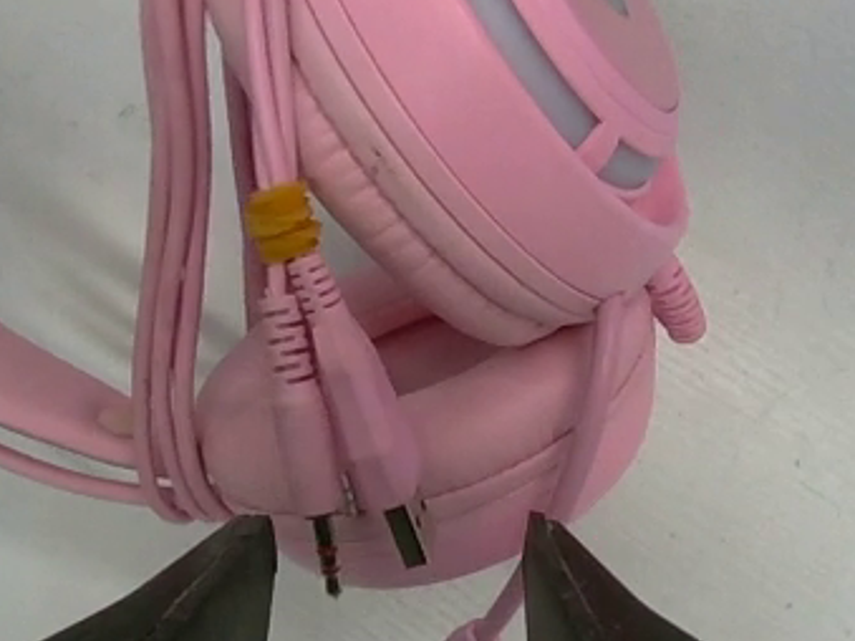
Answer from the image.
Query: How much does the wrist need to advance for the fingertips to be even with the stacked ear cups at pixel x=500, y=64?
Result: 0.055 m.
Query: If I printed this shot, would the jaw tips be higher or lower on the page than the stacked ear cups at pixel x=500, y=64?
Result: Lower.
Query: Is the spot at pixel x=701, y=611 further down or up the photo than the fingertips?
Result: Down.
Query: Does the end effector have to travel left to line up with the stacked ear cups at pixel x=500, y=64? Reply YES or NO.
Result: NO.
